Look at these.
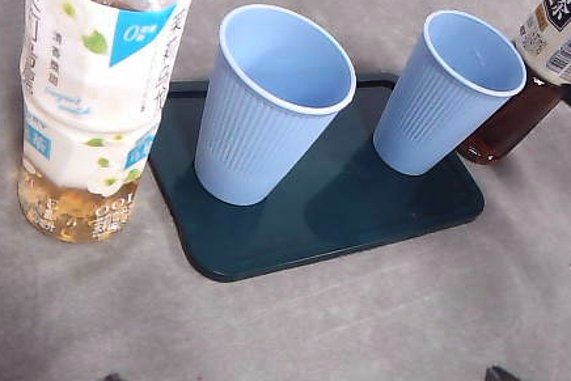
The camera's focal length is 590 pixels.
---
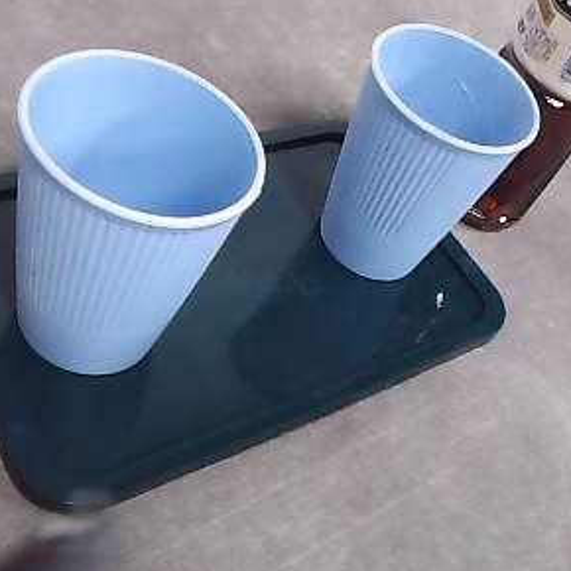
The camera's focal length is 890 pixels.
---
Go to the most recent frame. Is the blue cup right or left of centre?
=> left
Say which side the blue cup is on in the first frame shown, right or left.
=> right
